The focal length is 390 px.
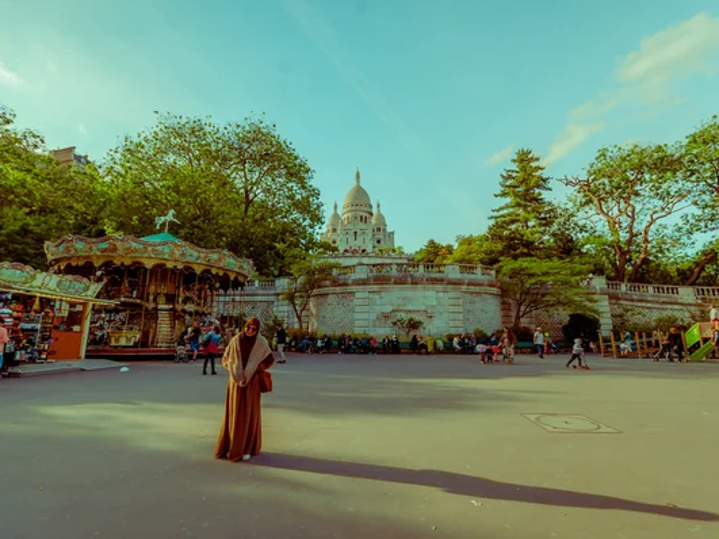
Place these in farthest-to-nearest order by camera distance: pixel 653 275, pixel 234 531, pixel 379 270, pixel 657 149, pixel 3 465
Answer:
pixel 653 275
pixel 657 149
pixel 379 270
pixel 3 465
pixel 234 531

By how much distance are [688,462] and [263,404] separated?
581 cm

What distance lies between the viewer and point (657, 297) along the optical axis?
29.1m

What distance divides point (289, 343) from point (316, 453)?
21014 mm

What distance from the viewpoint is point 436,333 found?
80.2 ft

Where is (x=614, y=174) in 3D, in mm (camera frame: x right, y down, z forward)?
(20491, -7698, 32226)

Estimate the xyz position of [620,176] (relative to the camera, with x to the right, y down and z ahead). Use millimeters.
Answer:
(20765, -7383, 31829)

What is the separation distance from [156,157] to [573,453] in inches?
1252

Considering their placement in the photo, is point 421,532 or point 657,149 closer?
point 421,532

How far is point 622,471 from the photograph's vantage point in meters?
3.83

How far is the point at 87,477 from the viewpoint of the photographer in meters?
3.42

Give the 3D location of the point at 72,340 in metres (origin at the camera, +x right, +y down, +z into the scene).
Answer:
(-10.79, 2.67, 14.28)

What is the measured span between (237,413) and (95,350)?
15.7 meters

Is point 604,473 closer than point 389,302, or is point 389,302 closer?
point 604,473

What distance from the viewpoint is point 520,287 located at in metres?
25.5

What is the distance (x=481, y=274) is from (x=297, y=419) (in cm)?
2230

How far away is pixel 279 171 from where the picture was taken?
31.9 metres

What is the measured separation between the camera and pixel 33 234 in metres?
21.6

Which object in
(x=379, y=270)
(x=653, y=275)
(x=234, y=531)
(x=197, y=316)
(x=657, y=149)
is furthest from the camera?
(x=653, y=275)

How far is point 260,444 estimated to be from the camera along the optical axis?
4.31 meters

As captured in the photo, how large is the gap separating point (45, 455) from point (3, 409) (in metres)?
3.26

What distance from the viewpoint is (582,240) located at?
33573mm

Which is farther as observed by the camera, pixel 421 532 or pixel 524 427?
pixel 524 427
